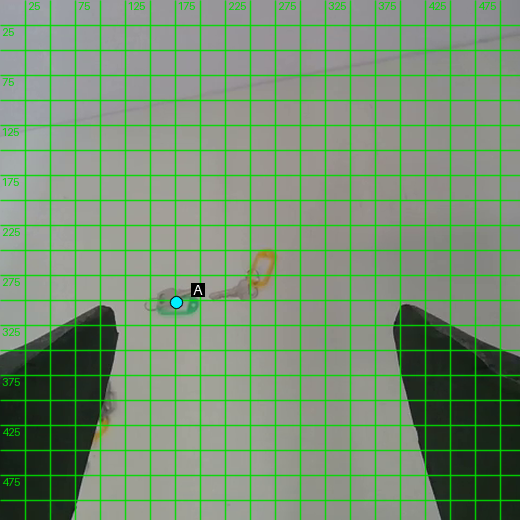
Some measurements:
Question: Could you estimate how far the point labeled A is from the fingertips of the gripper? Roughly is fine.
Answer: About 14 inches.

